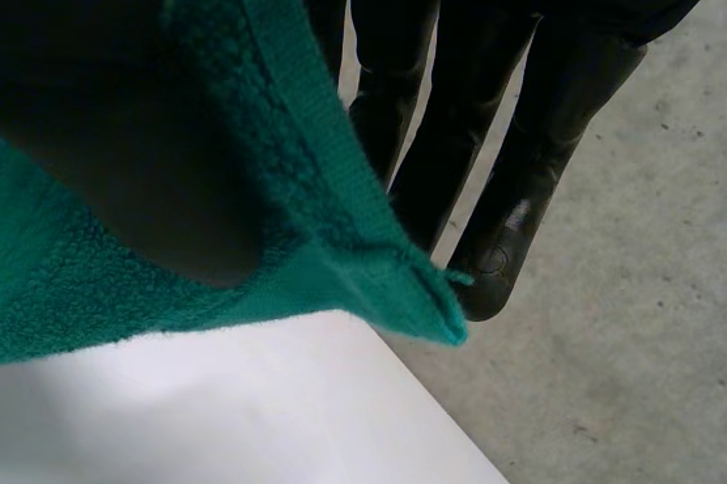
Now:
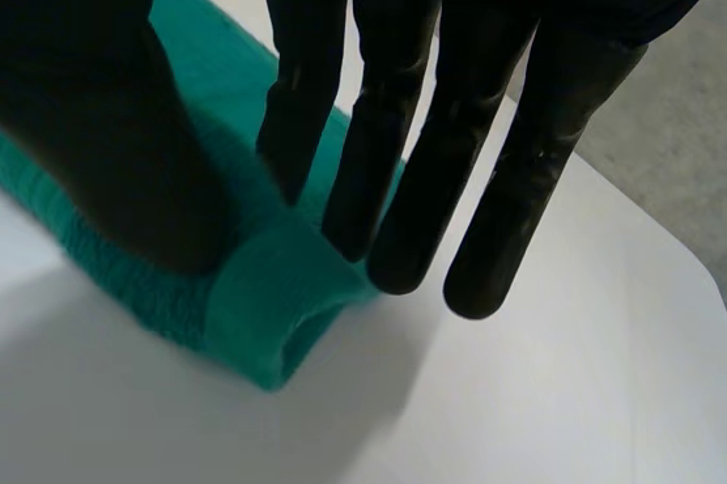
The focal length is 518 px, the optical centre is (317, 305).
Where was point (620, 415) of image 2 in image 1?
out of view
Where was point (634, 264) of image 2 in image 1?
out of view
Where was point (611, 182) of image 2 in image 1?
out of view
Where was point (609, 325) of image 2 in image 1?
out of view
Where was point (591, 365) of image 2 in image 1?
out of view
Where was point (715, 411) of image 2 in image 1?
out of view
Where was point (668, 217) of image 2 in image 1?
out of view
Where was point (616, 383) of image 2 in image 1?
out of view
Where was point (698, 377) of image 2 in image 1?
out of view
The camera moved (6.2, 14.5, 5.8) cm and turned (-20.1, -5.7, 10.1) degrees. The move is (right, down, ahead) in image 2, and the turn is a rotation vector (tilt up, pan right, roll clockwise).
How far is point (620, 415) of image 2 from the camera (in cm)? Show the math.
Same point in image 1: out of view, so can't triangulate
Estimated depth ≈ 23.4 cm
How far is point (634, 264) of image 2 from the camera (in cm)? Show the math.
Same point in image 1: out of view, so can't triangulate
Estimated depth ≈ 39.6 cm
